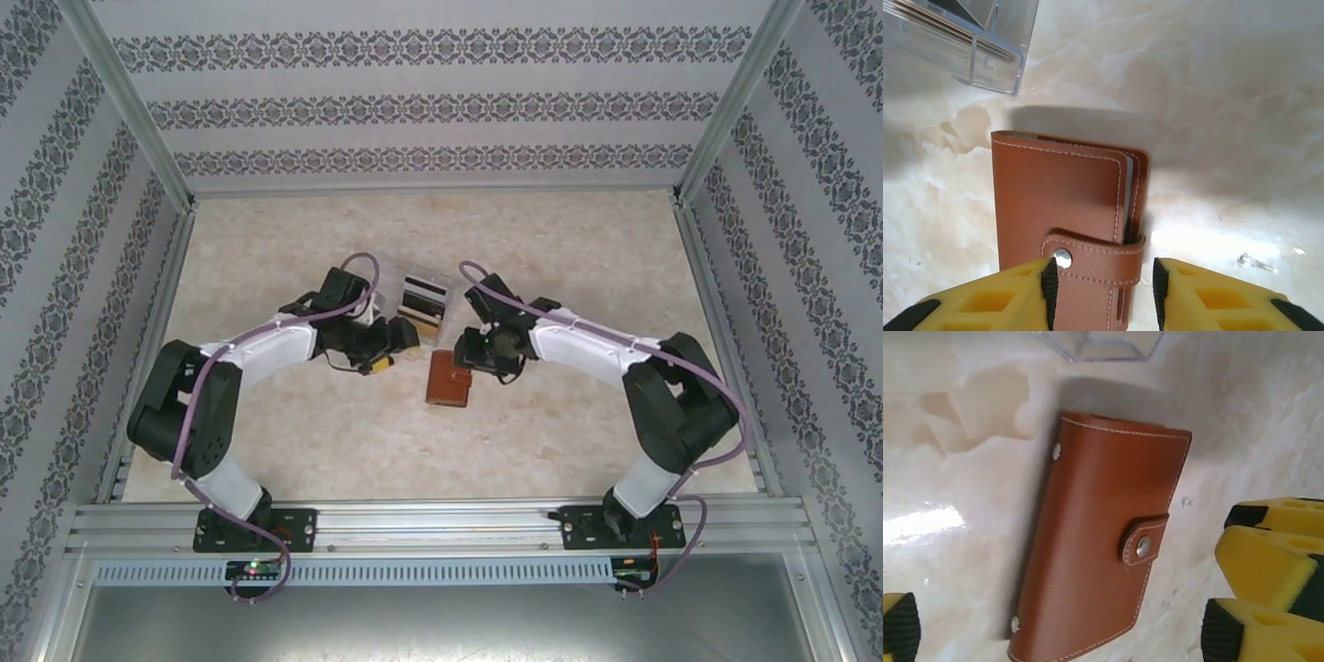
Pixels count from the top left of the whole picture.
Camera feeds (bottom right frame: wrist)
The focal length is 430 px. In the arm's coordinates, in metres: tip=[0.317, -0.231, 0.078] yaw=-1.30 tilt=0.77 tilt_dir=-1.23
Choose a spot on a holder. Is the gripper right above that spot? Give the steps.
Holder: pixel (1097, 544)
Spot straight below the gripper: (924, 513)
Offset right in the image ~ 0.062 m
Offset up in the image ~ -0.031 m
Image right, in the arm's axes = (cos(yaw), sin(yaw)) = (cos(-1.30), sin(-1.30)) = (0.267, -0.964)
Image up, in the arm's axes = (-sin(yaw), cos(yaw)) = (0.964, 0.267)
Move = offset right * image right + offset up * image up = 0.062 * (0.267, -0.964) + (-0.031) * (0.964, 0.267) = (-0.013, -0.068) m
New position = tip + move = (0.317, -0.231) + (-0.013, -0.068) = (0.304, -0.299) m
Distance to move = sqrt((-0.013)**2 + (-0.068)**2) = 0.069 m
Lined up (within 0.02 m)? 0.069 >= 0.02, so no
